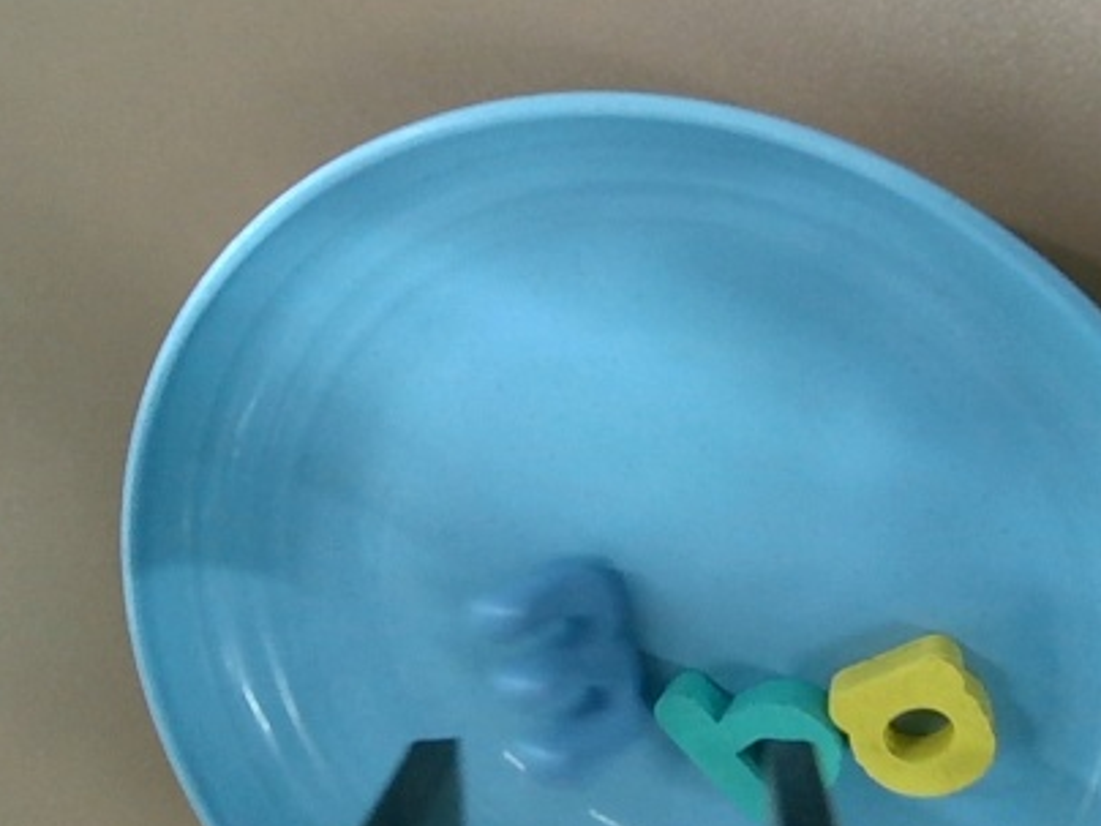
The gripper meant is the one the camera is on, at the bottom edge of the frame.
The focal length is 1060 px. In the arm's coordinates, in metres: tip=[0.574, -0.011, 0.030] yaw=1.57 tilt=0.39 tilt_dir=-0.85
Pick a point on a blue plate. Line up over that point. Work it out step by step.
Blue plate: at (682, 342)
Going straight down, the gripper lands at: (659, 700)
Gap right in the image ≈ 0.003 m
Gap up in the image ≈ 0.064 m
Image right, in the arm's axes = (cos(yaw), sin(yaw)) = (cos(1.57), sin(1.57)) = (0.001, 1.000)
Image up, in the arm's axes = (-sin(yaw), cos(yaw)) = (-1.000, 0.001)
Move = gap right · image right + gap up · image up = 0.003 · (0.001, 1.000) + 0.064 · (-1.000, 0.001) = (-0.064, 0.003) m
New position = tip + move = (0.574, -0.011) + (-0.064, 0.003) = (0.510, -0.008) m
Length of the move = √((-0.064)² + 0.003²) = 0.064 m
Lined up before the move (within 0.02 m)? 0.064 ≥ 0.02, so no
